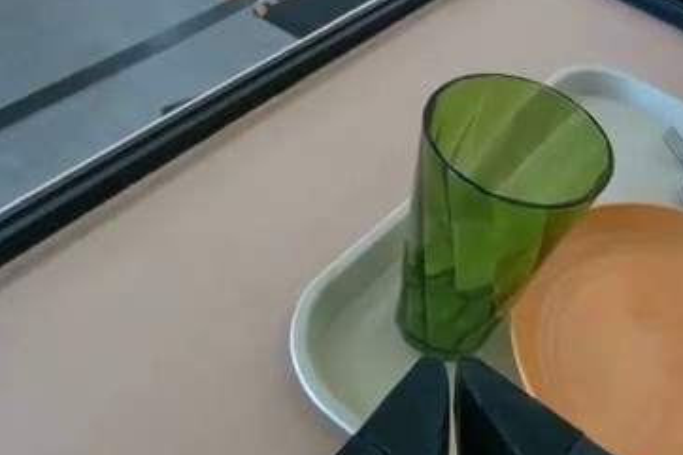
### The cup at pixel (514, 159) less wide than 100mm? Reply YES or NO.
YES

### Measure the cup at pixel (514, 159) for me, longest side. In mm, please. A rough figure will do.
144mm

